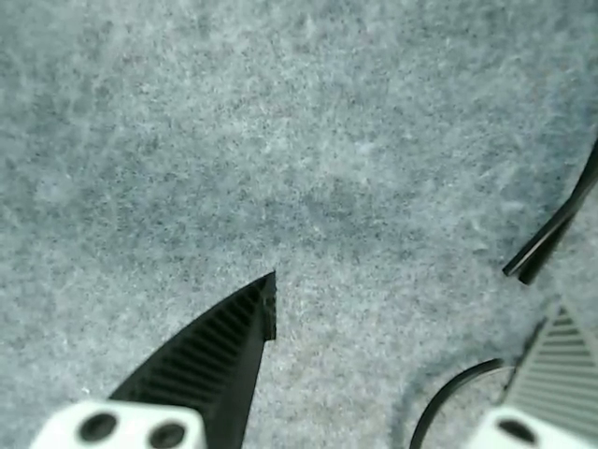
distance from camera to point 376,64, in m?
0.131 meters
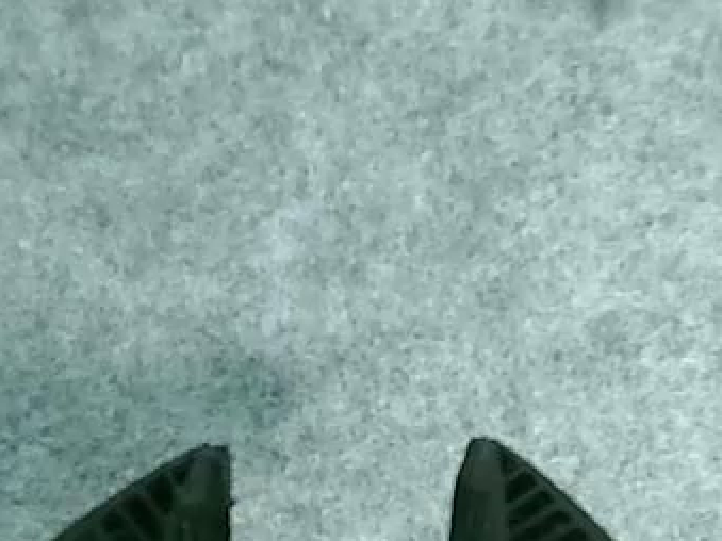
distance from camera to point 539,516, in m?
0.108 meters
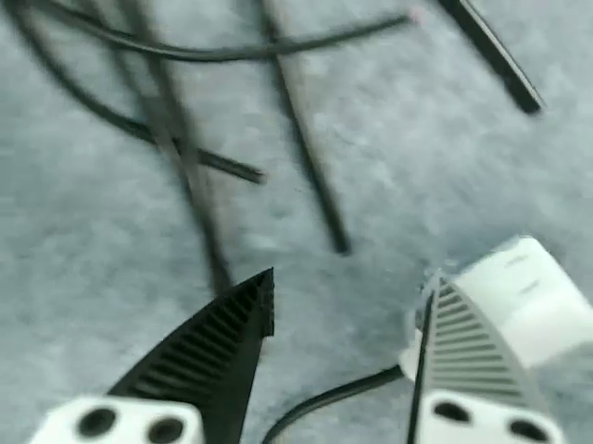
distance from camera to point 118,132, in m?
0.124 meters
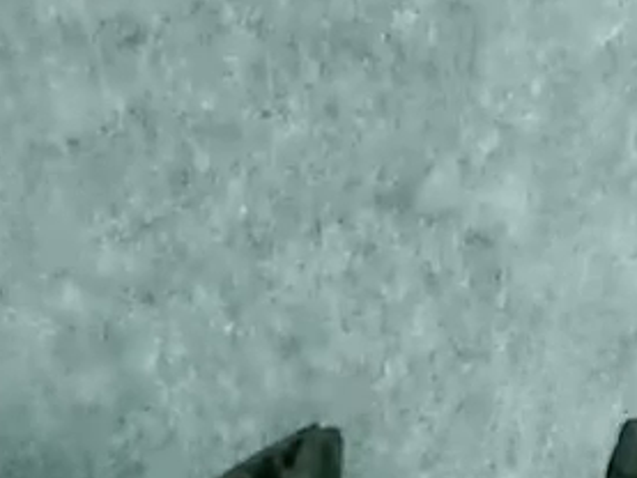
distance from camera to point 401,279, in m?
0.173 meters
